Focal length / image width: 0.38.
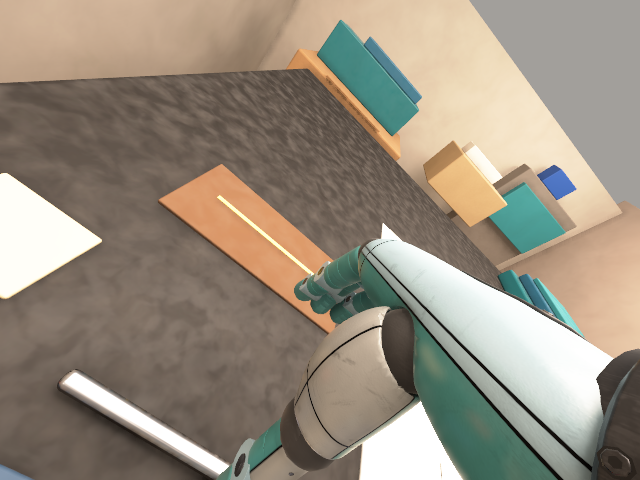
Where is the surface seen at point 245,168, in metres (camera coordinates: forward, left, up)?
(0.598, 0.171, 0.164)

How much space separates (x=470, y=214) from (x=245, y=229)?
210.8 centimetres

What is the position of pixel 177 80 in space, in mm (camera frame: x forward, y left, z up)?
(615, 336, 376)

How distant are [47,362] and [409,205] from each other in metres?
1.338

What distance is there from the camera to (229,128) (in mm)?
646

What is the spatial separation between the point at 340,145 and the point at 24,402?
1128 mm

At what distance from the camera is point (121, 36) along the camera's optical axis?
1.166 meters

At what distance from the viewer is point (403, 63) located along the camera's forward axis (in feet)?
7.493

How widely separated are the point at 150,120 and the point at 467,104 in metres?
2.661

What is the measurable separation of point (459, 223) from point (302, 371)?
280.4 centimetres

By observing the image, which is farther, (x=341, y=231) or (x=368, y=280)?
(x=341, y=231)

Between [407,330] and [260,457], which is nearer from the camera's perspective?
[407,330]

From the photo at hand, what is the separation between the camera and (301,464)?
0.313 feet

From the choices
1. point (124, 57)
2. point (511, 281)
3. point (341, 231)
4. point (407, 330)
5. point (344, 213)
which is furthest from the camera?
point (511, 281)

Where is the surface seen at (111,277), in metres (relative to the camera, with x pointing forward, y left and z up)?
(0.308, 0.246, -0.044)

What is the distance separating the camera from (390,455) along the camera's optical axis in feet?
1.364

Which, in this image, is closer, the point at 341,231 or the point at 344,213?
the point at 341,231

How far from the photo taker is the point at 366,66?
1.698 m

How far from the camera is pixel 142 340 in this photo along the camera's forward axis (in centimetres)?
29.4

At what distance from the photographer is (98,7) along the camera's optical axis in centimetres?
100.4

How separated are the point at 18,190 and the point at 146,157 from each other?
173mm

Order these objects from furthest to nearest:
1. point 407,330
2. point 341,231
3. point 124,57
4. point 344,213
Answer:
point 124,57 > point 344,213 > point 341,231 > point 407,330

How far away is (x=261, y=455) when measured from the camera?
0.108 metres
